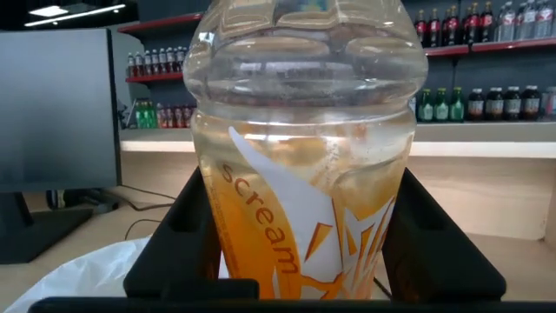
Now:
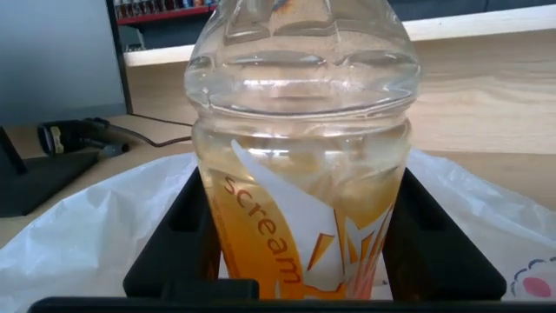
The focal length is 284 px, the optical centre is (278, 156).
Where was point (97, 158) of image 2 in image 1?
[91, 214]
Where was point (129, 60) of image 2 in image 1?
[124, 146]
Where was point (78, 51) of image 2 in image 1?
[86, 141]
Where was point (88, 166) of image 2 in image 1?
[82, 221]
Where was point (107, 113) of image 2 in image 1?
[101, 185]
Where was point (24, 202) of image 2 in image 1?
[28, 251]
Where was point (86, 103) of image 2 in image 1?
[86, 177]
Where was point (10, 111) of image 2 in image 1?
[30, 180]
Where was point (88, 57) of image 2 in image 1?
[92, 146]
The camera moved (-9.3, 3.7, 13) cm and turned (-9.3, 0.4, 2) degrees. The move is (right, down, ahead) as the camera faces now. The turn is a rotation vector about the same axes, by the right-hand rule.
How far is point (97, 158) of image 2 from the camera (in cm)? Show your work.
Match in image 1: (91, 214)
Lens distortion: small
With the camera's turn undone = (91, 214) rotated by (9.3, -0.4, -2) degrees = (93, 174)
Disparity in y = 174 − 158 = 16 px
Pixels from centre = 174 − 156 = 18 px
Depth = (focal length × move down − pixels from centre × move ahead) / disparity = (284 × 3.7 − 18 × 13) / 16 = (1050.8 − 234) / 16 = 816.8 / 16 = 51.0 cm
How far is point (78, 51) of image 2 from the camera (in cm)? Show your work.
Match in image 1: (86, 141)
Lens distortion: small
With the camera's turn undone = (86, 141) rotated by (9.3, -0.4, -2) degrees = (78, 101)
Disparity in y = 101 − 51 = 50 px
Pixels from centre = 101 − 156 = -55 px
Depth = (focal length × move down − pixels from centre × move ahead) / disparity = (284 × 3.7 − (-55) × 13) / 50 = (1050.8 − (-715)) / 50 = 1765.8 / 50 = 35.3 cm
